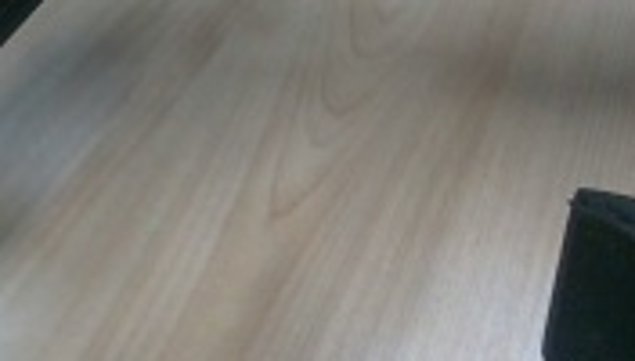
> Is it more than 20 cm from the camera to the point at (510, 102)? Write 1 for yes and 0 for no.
1
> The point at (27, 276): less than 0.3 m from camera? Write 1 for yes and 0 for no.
1
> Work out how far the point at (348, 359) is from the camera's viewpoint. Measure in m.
Around 0.212 m
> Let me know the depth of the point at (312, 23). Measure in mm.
Around 284 mm
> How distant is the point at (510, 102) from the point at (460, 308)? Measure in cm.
Around 8.5 cm
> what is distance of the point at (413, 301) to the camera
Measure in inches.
Around 9.0 in
